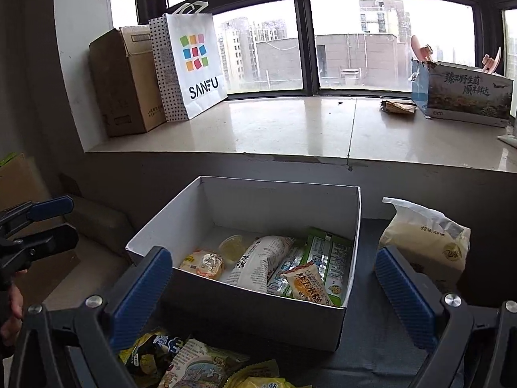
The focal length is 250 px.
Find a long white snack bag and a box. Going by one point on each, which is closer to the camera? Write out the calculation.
Long white snack bag: at (254, 268), depth ≈ 31.4 cm
Box: at (214, 209), depth ≈ 47.4 cm
Depths: 31.4 < 47.4
Closer to the camera: long white snack bag
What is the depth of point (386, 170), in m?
0.402
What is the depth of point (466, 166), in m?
0.342
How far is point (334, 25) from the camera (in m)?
0.785
